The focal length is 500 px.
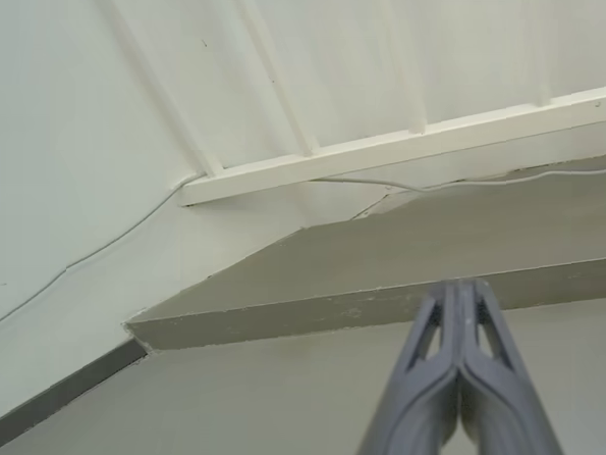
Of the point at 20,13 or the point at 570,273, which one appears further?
the point at 20,13

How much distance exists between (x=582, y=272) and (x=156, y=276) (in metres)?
0.750

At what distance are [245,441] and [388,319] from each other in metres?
0.272

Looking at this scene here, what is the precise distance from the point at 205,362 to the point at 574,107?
742 mm

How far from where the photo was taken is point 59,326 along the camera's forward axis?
3.190ft

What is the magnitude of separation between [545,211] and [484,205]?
0.400ft

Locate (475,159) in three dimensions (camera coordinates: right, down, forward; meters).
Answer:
(0.334, -0.136, 0.938)

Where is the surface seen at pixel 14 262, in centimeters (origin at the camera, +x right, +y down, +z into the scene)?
(-44.3, 5.8, 91.7)

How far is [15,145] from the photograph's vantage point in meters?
0.872

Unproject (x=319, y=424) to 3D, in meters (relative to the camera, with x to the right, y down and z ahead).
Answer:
(0.022, 0.274, 0.692)

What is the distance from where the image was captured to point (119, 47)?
882 millimetres

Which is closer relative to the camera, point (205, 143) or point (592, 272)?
point (592, 272)

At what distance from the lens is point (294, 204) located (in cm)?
106.6

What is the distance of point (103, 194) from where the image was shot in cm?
93.3

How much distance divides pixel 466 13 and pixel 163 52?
513 millimetres

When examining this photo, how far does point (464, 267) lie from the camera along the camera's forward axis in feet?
2.358

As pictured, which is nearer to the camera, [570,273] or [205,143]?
[570,273]

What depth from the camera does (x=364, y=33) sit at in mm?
942

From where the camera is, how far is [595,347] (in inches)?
22.66

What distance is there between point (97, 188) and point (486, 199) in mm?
659

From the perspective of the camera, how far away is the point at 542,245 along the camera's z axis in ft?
2.252
